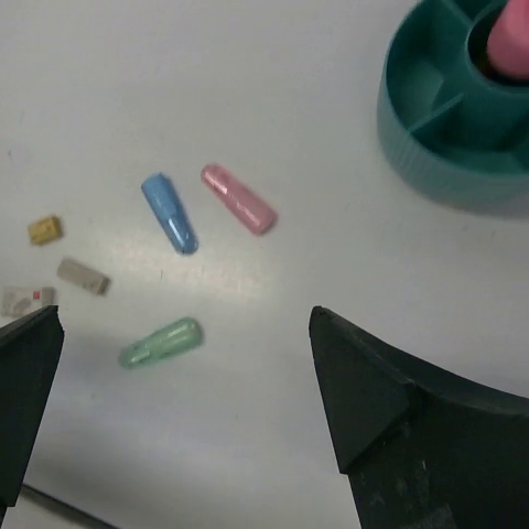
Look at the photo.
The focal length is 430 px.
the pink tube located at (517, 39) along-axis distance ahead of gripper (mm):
148
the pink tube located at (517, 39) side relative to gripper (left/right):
right
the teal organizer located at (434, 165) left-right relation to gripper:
right
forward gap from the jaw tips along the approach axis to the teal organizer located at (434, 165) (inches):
5.8
